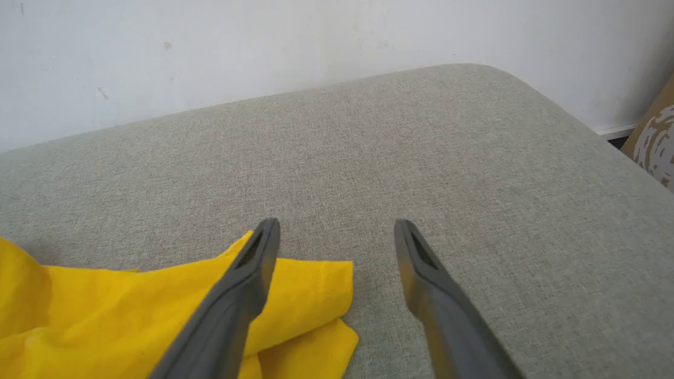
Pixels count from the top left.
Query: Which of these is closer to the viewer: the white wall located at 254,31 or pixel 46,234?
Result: Pixel 46,234.
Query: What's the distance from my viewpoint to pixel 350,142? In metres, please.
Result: Approx. 0.265 m.
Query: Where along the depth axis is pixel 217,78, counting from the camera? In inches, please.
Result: Approx. 17.8 in.
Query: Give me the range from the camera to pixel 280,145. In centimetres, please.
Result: Approx. 27.0 cm.
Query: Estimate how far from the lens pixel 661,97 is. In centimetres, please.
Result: Approx. 55.7 cm.
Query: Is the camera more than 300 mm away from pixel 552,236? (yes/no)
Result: No.
